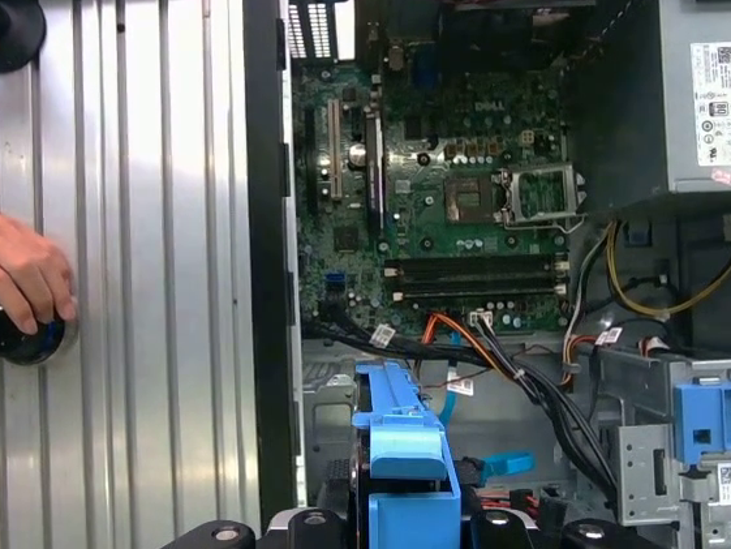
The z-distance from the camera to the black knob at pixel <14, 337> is 41.2cm.
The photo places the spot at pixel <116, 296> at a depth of 47.1cm.
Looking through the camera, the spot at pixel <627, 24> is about 36.2cm away.
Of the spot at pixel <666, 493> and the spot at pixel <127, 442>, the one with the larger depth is the spot at pixel <127, 442>.
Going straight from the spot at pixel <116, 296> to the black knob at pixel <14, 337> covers 8.6cm.
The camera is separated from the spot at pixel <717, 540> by 30.6cm.
